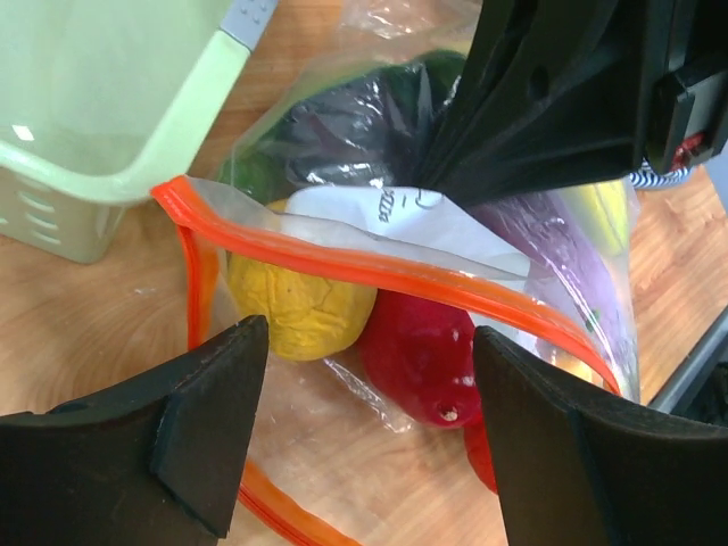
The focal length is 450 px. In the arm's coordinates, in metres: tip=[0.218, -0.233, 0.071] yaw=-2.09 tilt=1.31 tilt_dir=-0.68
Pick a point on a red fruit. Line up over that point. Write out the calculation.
Red fruit: pixel (415, 341)
Where the gripper would land: (368, 332)
Error right in the picture ≈ 0.021 m
Error up in the picture ≈ 0.001 m
Picture right, in the arm's axes = (cos(yaw), sin(yaw)) = (cos(-2.09), sin(-2.09)) = (-0.496, -0.868)
Picture up, in the arm's axes = (-sin(yaw), cos(yaw)) = (0.868, -0.496)
Move = error right * picture right + error up * picture up = 0.021 * (-0.496, -0.868) + 0.001 * (0.868, -0.496) = (-0.010, -0.019) m
Goal = tip + move = (0.218, -0.233) + (-0.010, -0.019) = (0.208, -0.252) m
Distance to move = sqrt((-0.010)^2 + (-0.019)^2) = 0.021 m
Already lined up (within 0.02 m)? 0.021 >= 0.02, so no
